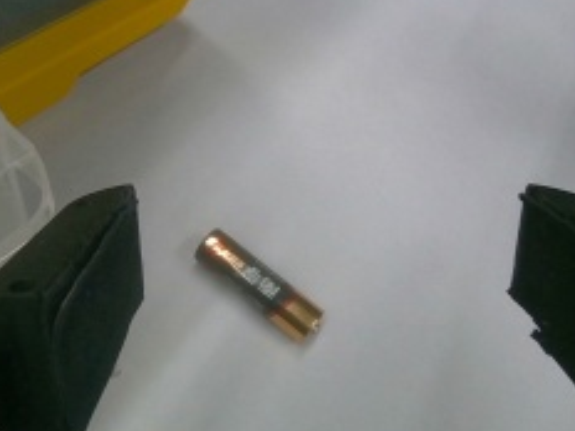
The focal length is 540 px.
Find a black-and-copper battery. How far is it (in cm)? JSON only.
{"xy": [296, 315], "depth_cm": 18.4}
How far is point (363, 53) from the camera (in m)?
0.28
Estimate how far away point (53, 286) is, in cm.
6.5
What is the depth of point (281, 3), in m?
0.29
